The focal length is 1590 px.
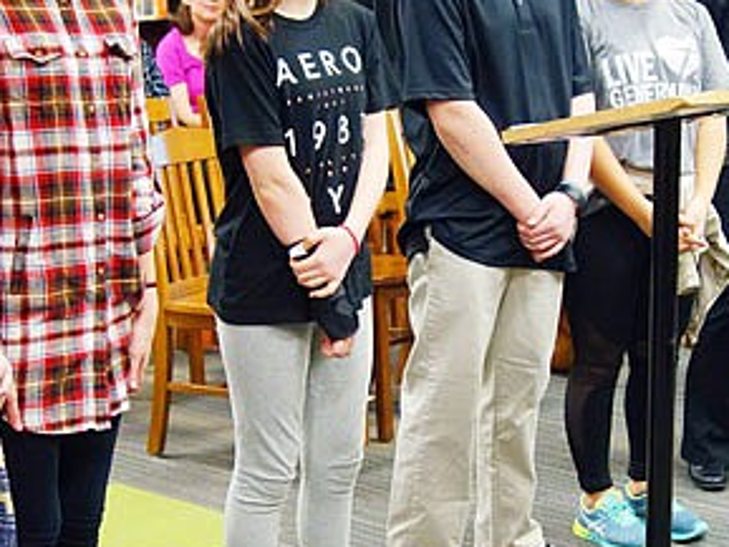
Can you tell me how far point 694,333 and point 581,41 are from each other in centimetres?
79

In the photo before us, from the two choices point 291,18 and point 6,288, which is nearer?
point 6,288

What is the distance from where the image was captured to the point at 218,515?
11.8ft

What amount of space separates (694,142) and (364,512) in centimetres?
110

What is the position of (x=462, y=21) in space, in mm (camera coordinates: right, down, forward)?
(168, -432, 2704)

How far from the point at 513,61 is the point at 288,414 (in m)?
0.74

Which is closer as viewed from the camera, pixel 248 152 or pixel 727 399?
pixel 248 152

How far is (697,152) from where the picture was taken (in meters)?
3.34

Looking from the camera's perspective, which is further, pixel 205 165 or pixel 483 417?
pixel 205 165

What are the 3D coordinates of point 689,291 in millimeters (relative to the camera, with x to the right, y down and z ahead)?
(677, 36, 3323)

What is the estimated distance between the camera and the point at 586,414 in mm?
3308

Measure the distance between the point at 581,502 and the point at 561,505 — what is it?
201mm

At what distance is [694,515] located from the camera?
3.51 metres

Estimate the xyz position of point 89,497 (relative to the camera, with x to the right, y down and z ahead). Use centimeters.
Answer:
(-37, 30, 215)

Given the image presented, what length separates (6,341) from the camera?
6.57 ft

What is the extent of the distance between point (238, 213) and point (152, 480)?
4.87 ft

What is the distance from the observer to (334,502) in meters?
2.62

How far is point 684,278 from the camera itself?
3278mm

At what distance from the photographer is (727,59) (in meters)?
3.57

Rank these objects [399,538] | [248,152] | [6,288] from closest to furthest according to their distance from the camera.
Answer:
[6,288]
[248,152]
[399,538]

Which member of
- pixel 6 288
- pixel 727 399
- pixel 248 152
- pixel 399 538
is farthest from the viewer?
pixel 727 399

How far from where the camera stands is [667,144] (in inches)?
79.2

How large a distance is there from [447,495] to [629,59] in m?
0.93
